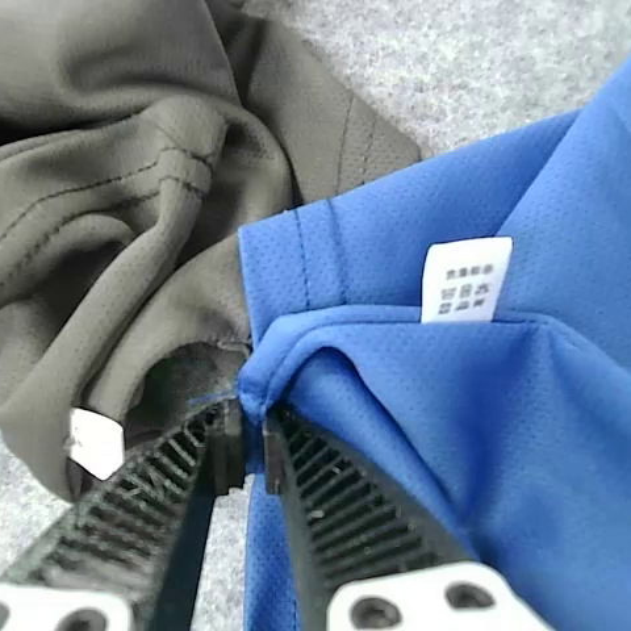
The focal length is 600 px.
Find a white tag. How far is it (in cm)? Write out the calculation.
Position in the image: (467, 278)
Edges: (422, 280), (504, 280)
Apparent size = 504 − 422 = 82 px
Actual size ≈ 1.4 cm
Depth = focal length × actual size / apparent size = 600 × 1.4 / 82 = 10.2 cm
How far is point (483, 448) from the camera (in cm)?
10.9
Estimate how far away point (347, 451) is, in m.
0.10
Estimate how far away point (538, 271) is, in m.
0.11
